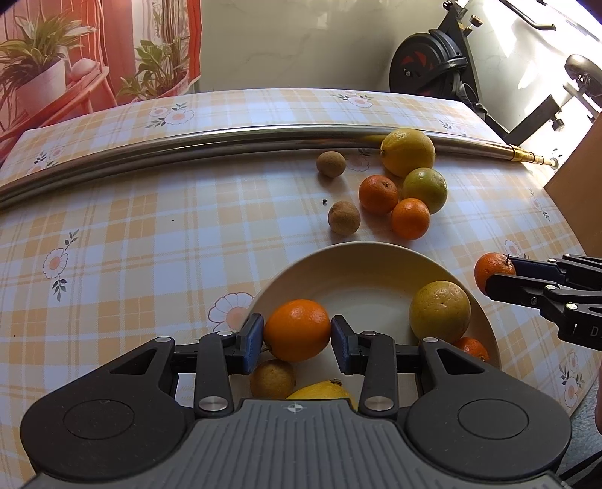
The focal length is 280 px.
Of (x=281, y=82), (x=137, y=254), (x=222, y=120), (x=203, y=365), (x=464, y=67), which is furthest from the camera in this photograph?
(x=281, y=82)

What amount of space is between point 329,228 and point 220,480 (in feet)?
0.718

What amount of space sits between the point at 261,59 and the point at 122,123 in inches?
42.76

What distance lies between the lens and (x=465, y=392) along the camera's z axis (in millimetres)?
58

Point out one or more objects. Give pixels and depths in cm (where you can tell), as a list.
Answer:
- yellow-green citrus (439, 311): 16.1 cm
- cream bowl (361, 263): 20.5 cm
- small mandarin (472, 348)

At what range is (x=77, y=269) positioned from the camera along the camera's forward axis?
0.611ft

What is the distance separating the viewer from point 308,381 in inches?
6.66

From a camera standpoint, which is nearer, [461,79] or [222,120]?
[222,120]

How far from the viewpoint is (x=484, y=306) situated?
22.0 centimetres

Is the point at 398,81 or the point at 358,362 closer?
the point at 358,362

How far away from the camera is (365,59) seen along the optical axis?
1205mm

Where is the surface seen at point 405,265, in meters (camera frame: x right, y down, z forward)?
(0.085, 0.009, 0.207)

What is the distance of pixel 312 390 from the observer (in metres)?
0.128

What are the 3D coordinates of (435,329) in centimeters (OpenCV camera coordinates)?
(9.1, 4.9, 16.3)

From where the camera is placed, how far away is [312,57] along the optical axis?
1149mm

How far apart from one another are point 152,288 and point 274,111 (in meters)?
0.268

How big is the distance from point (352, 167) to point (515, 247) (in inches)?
8.92

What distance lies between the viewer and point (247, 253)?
0.218m
